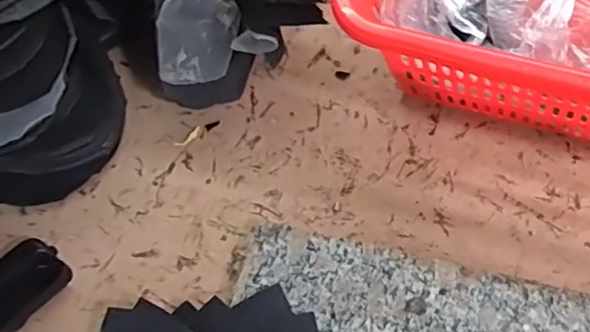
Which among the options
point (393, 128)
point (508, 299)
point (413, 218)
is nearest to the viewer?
point (508, 299)

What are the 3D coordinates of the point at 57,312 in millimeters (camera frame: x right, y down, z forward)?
(-185, 119, 514)

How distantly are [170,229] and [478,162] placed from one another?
10.82 inches

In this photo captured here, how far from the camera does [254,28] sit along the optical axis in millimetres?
517

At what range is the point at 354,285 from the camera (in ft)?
1.478

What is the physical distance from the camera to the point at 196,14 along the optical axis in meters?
0.541

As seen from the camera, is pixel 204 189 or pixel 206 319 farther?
pixel 204 189

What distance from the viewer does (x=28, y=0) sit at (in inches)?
19.70

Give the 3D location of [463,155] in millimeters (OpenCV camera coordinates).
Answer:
(151, -10, 506)

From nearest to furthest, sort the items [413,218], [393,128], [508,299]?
[508,299]
[413,218]
[393,128]

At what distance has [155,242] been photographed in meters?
0.530

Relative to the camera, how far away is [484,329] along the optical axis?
0.409 meters

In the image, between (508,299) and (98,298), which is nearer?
(508,299)

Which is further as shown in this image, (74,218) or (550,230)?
(74,218)

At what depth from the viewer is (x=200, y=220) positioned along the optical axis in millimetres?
533

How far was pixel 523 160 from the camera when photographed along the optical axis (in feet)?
1.606

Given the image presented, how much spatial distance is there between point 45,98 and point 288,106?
0.196 m

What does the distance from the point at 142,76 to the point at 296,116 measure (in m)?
0.172

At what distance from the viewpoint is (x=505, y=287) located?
1.380 ft

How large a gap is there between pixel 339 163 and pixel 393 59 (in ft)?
0.344

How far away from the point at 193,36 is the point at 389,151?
0.199m

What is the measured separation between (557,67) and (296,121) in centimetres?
26.0

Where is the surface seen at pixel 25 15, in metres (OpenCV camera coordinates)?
(-0.195, -0.111, 0.495)
